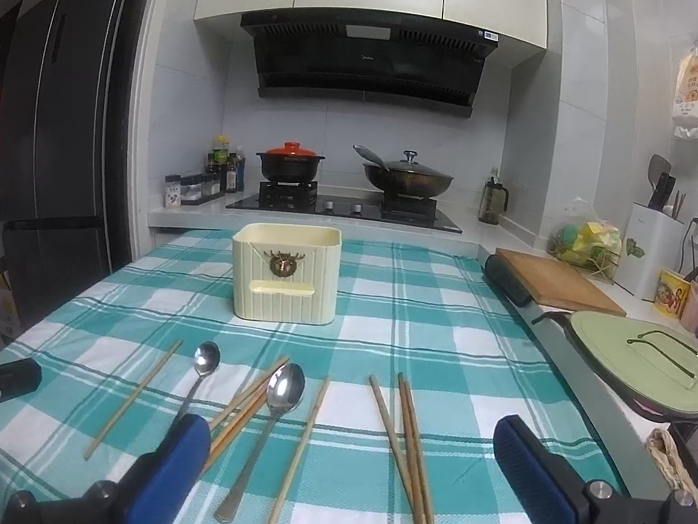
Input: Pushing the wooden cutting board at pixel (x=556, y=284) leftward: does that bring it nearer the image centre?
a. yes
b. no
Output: a
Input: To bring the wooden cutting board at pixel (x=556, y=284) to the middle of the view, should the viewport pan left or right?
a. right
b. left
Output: a
